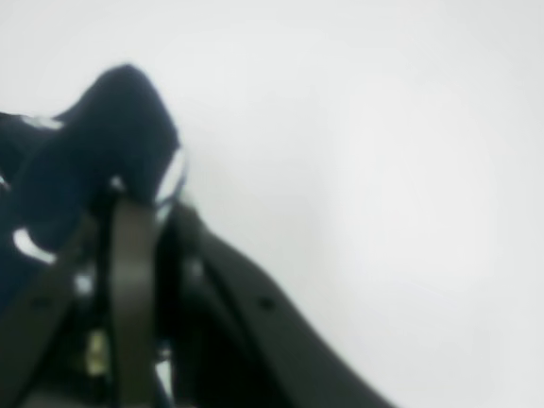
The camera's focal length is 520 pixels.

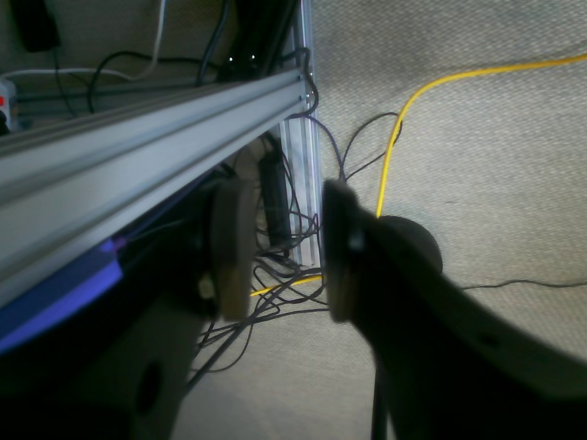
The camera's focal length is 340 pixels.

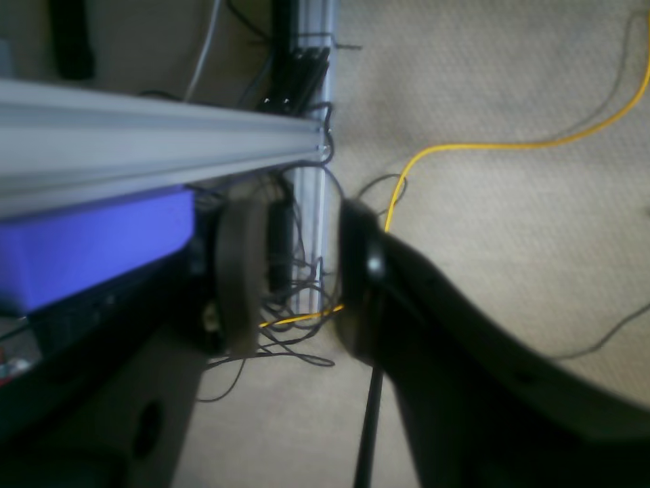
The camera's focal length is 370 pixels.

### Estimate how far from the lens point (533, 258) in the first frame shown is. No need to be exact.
It's about 232 mm away.

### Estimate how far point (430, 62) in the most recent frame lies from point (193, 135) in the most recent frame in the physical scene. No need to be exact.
Best guess: 586 mm.

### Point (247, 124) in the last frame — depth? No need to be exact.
It's 439 mm away.

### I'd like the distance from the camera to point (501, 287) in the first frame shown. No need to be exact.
The camera is 227 mm from point (501, 287) in the first frame shown.

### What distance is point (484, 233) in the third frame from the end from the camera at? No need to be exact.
Estimated at 237 mm.

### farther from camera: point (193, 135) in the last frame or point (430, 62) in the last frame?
Point (430, 62) in the last frame lies farther out.

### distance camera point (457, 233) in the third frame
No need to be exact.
Looks like 821 mm.

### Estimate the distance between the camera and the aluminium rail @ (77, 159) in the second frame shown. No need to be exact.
207 mm or so.

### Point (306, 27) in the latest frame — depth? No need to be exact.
Estimated at 743 mm.

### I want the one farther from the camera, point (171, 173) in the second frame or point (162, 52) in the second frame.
It would be point (162, 52) in the second frame.

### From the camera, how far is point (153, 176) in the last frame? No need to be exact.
Around 283 mm.

